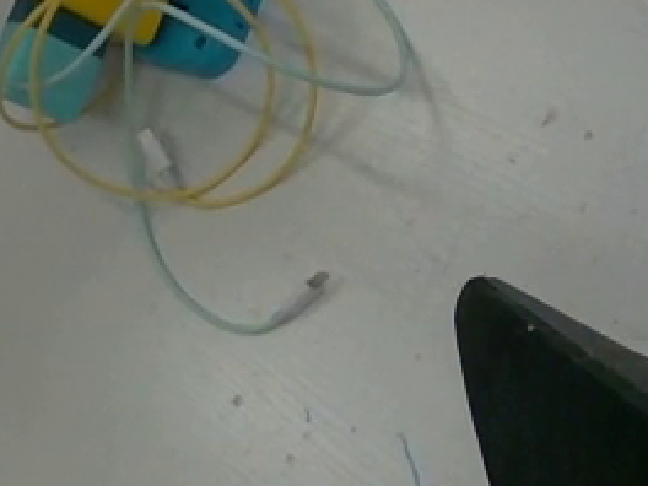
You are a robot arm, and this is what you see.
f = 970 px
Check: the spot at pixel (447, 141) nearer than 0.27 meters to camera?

no

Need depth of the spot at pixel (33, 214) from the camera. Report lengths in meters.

approx. 0.455 meters

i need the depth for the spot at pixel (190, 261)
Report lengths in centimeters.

approx. 41.0 centimeters

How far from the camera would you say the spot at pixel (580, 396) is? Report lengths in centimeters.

approx. 10.9 centimeters

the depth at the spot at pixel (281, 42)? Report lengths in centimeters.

approx. 41.3 centimeters

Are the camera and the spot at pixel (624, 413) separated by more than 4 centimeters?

yes

